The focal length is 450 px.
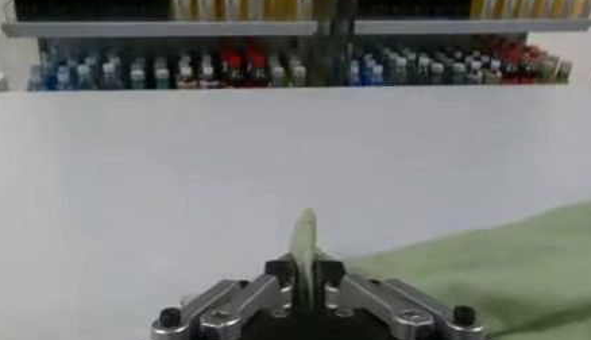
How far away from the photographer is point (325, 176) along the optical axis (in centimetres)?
39.6

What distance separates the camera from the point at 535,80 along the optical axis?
1599 mm

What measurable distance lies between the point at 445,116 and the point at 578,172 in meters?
0.150

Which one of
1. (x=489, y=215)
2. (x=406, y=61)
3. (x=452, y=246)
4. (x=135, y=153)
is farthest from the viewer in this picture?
(x=406, y=61)

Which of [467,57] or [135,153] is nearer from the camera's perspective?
[135,153]

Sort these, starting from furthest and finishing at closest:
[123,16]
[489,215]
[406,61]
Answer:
[406,61]
[123,16]
[489,215]

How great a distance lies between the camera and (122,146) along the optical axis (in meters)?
0.422

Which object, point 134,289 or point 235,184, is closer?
point 134,289

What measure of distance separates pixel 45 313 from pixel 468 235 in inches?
10.98

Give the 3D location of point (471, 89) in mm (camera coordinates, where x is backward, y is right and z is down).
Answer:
(-623, 243, -111)

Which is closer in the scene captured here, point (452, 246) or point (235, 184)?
point (452, 246)

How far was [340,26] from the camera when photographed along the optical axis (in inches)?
49.56

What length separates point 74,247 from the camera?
0.965ft

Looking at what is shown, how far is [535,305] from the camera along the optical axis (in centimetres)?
26.3

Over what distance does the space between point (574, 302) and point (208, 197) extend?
0.836 ft

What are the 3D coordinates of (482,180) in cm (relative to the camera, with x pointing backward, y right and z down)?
(-40.5, 16.7, 0.9)

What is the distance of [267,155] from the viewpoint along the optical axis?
16.66 inches

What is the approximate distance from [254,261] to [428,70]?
1373 mm

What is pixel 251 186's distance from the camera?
1.225 feet

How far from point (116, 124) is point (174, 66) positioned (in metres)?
1.026

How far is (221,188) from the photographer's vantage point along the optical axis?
0.368m

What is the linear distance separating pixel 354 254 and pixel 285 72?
1229 mm

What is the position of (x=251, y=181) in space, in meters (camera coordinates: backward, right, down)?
(-0.380, -0.038, 0.010)
